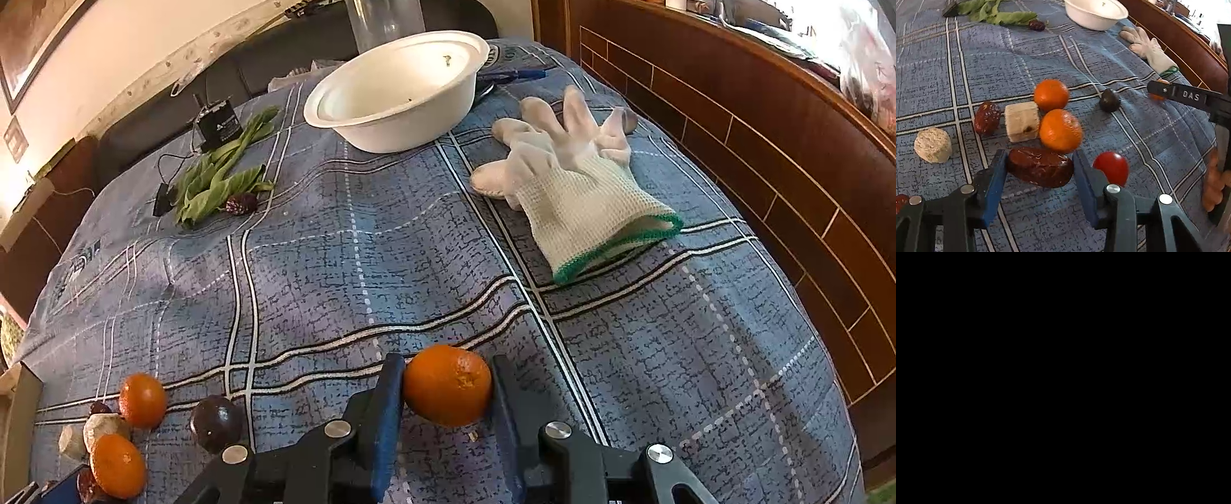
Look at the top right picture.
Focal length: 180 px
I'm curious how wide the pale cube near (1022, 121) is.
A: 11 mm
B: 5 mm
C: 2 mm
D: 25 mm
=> D
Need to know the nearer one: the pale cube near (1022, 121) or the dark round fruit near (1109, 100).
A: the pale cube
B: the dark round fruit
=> A
